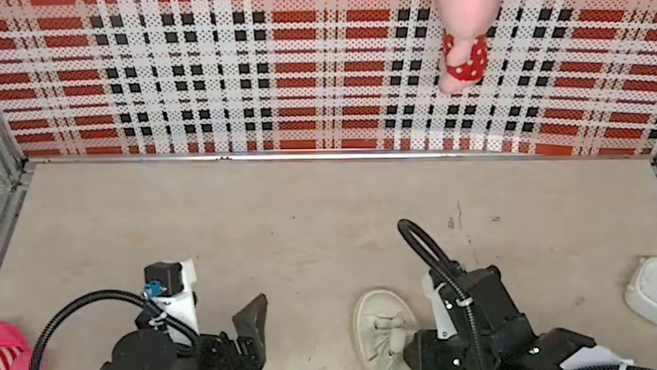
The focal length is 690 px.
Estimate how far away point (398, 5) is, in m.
1.05
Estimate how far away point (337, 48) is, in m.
1.12
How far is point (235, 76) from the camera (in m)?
1.17
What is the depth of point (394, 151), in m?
1.29
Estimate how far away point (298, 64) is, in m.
1.14
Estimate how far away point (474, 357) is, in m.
0.73
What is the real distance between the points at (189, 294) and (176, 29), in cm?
54.3
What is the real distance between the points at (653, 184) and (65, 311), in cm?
101.3
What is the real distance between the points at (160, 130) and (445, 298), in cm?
72.1
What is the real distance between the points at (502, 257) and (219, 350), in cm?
57.0
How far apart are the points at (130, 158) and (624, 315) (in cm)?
88.1
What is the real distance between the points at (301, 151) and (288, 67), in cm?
20.2
